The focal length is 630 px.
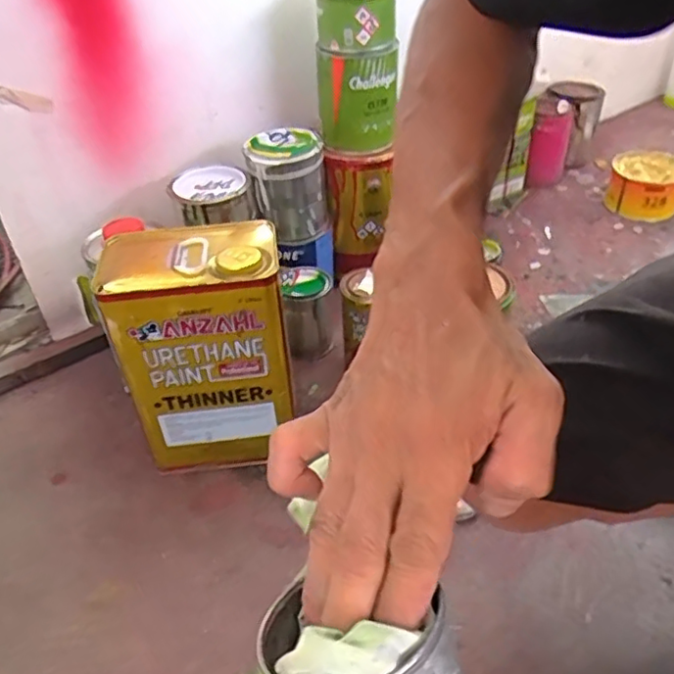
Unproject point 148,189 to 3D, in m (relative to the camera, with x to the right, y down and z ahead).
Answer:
(-0.256, -0.200, 0.851)

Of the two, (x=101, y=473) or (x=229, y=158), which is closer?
(x=101, y=473)

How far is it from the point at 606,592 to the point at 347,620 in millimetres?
422

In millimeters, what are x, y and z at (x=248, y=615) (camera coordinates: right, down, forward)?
(-81, 255, 572)

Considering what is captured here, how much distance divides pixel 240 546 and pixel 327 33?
60.8 cm

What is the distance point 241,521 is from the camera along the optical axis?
661 mm

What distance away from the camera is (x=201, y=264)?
587 mm

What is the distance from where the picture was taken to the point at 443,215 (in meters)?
0.32

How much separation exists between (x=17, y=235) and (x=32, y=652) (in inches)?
18.78

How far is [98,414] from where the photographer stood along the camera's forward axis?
2.649 feet

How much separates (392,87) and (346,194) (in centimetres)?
15.1

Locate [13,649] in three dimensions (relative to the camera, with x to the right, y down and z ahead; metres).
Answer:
(-0.294, 0.285, 0.569)

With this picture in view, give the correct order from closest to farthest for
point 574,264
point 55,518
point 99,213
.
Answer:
1. point 55,518
2. point 99,213
3. point 574,264

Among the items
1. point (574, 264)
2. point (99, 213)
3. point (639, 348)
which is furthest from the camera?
point (574, 264)

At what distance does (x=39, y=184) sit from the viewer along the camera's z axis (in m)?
0.76

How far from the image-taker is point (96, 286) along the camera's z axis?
564 mm

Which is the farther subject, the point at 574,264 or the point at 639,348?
the point at 574,264

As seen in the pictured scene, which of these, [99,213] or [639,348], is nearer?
[639,348]

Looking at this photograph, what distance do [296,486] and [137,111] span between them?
0.63 m

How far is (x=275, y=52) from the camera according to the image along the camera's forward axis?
86.1 centimetres

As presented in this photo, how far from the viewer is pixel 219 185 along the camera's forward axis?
0.79m

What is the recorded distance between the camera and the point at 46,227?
795 millimetres

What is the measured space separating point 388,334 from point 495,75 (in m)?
0.17
